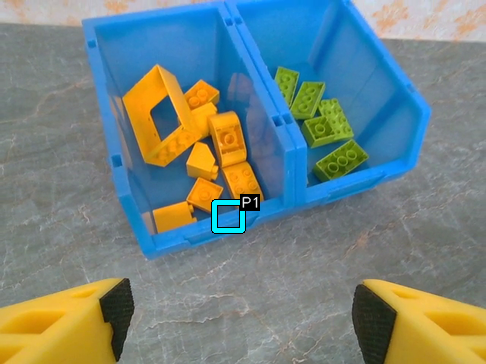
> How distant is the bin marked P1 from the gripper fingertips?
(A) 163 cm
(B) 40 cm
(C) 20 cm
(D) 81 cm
(C)
